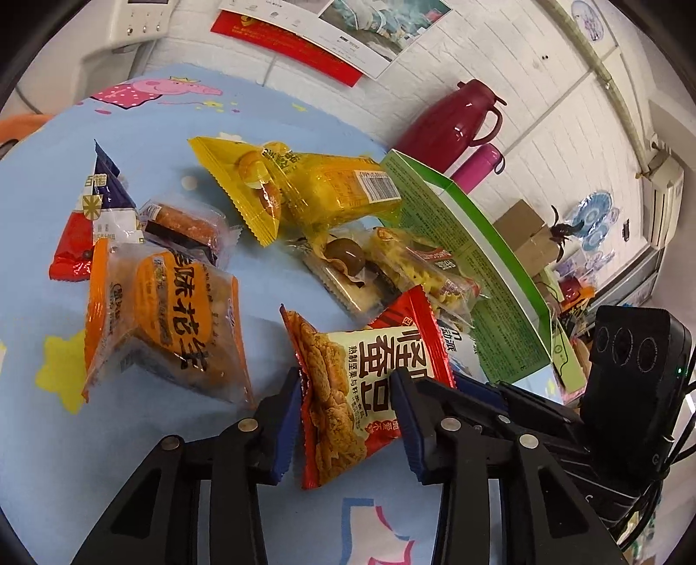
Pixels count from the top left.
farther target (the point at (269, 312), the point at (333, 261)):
the point at (333, 261)
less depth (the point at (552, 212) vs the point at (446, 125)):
the point at (446, 125)
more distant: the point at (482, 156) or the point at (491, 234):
the point at (482, 156)
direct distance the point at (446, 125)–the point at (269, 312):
0.567 m
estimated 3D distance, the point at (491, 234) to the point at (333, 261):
0.341 m
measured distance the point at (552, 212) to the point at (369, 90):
0.866 m
